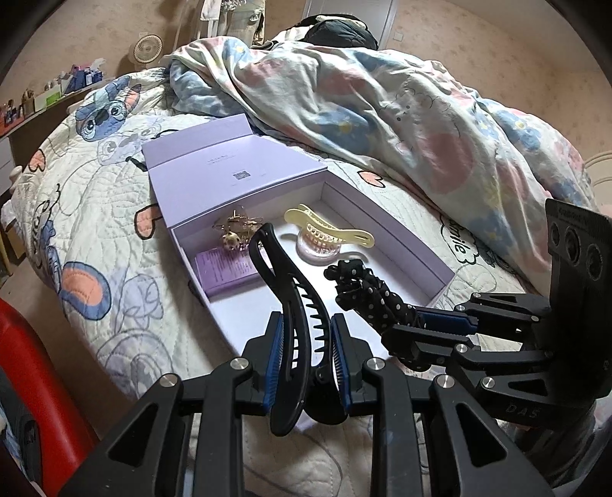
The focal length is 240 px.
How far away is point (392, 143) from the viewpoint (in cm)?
40.4

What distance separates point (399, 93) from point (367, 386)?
0.53 m

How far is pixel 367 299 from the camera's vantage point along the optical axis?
5.09 inches

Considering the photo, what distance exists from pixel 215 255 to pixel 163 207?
90mm

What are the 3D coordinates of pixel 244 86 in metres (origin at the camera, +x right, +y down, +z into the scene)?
(-0.157, -0.446, 0.473)

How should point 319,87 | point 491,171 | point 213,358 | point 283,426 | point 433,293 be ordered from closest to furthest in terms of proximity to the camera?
point 283,426, point 213,358, point 433,293, point 491,171, point 319,87

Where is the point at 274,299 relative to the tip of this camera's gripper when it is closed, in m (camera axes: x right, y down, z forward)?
(-0.032, 0.008, 0.110)

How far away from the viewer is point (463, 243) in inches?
14.85

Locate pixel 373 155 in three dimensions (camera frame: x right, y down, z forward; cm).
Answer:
(14.4, -21.8, 44.6)

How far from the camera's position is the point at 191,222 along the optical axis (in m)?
0.23

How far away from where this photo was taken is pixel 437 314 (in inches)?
5.18

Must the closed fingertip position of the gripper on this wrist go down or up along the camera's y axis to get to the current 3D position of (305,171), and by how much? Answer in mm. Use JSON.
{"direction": "up", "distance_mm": 150}

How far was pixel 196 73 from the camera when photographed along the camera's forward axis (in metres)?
0.47

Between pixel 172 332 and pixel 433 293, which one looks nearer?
pixel 172 332

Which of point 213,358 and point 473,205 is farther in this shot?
point 473,205

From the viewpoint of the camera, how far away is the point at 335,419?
0.09 metres

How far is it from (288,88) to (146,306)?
52.2 cm

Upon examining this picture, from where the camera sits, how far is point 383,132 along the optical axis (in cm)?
40.9

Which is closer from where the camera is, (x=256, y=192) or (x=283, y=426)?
(x=283, y=426)

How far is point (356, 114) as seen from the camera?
0.42 m

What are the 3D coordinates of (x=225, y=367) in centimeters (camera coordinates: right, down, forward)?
(-2.8, 3.9, 7.5)

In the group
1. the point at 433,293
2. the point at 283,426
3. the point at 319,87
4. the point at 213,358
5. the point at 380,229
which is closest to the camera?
the point at 283,426

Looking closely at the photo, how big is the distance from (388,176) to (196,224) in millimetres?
389

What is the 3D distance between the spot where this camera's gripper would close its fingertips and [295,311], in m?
0.02

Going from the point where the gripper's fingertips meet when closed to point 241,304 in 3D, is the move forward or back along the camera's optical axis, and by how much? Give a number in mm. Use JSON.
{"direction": "forward", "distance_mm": 101}

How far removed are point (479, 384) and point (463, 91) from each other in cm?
76.0

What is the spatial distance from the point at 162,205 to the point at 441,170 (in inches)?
18.17
